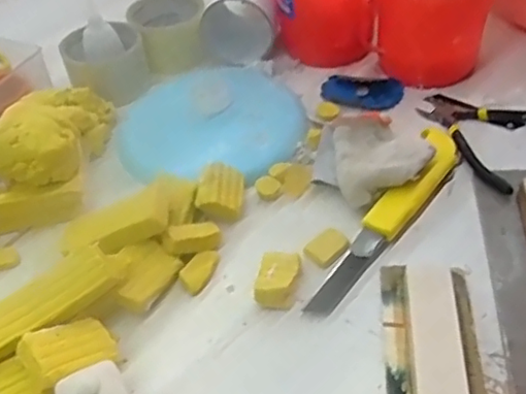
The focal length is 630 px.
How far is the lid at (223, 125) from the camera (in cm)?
63.7
